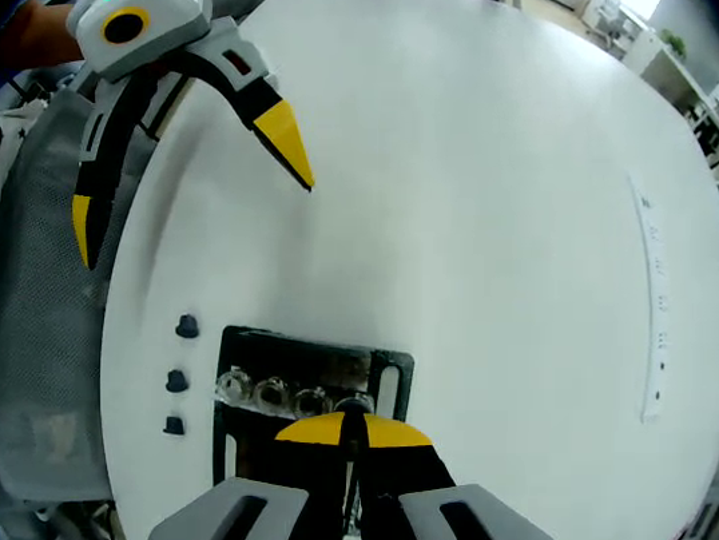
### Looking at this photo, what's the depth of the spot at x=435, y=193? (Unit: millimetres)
215 millimetres

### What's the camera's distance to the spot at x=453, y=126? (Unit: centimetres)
23.3 centimetres

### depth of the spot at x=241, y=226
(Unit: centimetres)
21.3 centimetres

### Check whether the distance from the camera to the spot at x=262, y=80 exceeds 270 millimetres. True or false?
false

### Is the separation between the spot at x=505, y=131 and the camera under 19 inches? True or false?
true

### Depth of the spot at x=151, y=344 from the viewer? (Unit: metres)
0.191 metres

